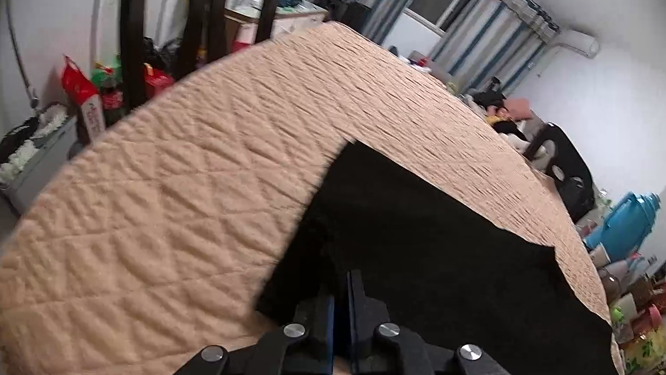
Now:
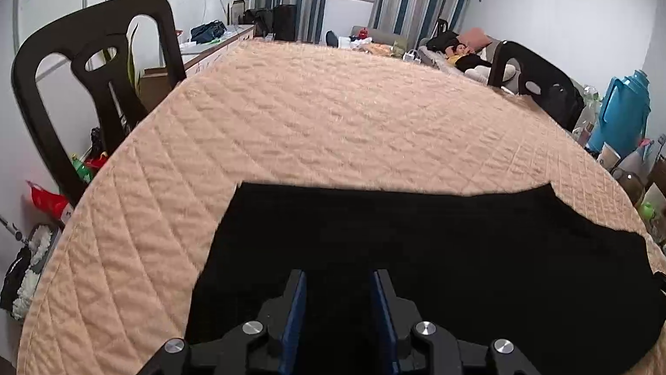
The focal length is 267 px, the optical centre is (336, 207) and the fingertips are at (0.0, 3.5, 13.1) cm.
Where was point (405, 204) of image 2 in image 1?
[452, 212]
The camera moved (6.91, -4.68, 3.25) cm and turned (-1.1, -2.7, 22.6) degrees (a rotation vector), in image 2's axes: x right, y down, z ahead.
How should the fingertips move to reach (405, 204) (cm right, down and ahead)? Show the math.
Same point in image 1: (452, 212)
Lens distortion: too large to triangulate
Estimated depth ≈ 19.6 cm
Right of the camera = (x - centre x) × depth / focal length = (405 - 336) × 19.6 / 267 = 5.1 cm
Down from the camera = (y - centre y) × depth / focal length = (204 - 207) × 19.6 / 267 = -0.2 cm
From the fingertips = (right, down, depth) - fingertips = (5.1, -0.2, 19.6) - (0.0, 3.5, 13.1) = (5.1, -3.7, 6.5) cm
Would the fingertips close on that exact spot? no
